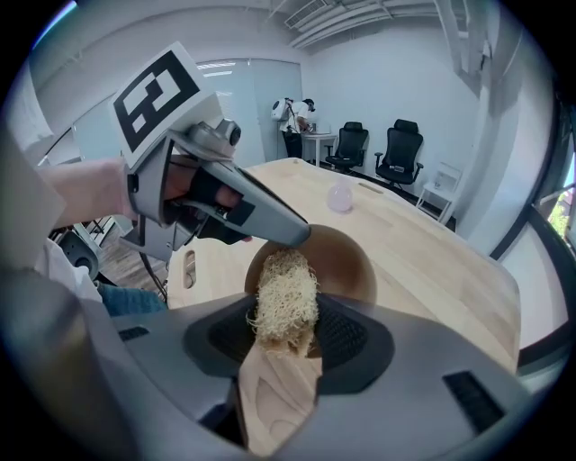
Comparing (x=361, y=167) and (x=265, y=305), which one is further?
(x=361, y=167)

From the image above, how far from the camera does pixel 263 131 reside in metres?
2.345

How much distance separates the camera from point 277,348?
0.244 feet

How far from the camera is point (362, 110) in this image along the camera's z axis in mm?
1655

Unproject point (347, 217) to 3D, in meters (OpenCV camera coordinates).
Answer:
(0.166, -0.027, 0.362)

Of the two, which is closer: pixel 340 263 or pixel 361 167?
pixel 340 263

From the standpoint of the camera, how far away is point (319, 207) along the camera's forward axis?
1.349 feet

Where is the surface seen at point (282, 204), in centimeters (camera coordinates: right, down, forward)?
(-0.5, -1.8, 10.9)

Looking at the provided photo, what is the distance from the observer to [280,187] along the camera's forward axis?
0.549m

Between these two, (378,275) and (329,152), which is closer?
(378,275)

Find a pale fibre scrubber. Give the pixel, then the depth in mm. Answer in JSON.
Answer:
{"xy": [285, 296], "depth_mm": 88}

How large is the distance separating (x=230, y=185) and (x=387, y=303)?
27.3 centimetres

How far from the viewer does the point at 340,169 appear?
2.187m

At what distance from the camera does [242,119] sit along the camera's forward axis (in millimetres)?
1969

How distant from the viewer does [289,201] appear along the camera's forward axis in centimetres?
45.7

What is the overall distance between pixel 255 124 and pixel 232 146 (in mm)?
2785

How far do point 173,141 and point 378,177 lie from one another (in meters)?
2.551

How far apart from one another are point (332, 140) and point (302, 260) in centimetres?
296.2
